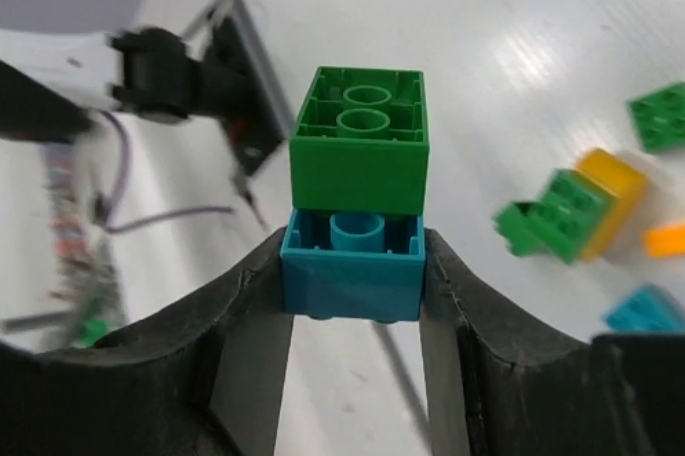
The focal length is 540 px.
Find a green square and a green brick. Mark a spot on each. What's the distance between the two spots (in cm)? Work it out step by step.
Green square: at (568, 211), depth ≈ 29.5 cm
Green brick: at (360, 138), depth ≈ 12.8 cm
Gap in the image plane ≈ 11.3 cm
Depth gap = 29.5 - 12.8 = 16.7 cm
Distance = √(gap in the image plane² + depth gap²) = √(11.3² + 16.7²) = 20.2 cm
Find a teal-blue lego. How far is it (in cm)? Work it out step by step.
Pixel: (352, 265)
Edge pixels: (350, 317), (355, 213)
Apparent size = √((355 - 350)² + (317 - 213)²) = 104 px
Actual size ≈ 2.4 cm
Depth = focal length × actual size / apparent size = 540 × 2.4 / 104 = 12.5 cm
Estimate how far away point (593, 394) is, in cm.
3.4
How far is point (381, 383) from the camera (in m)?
0.464
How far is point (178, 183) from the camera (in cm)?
75.8
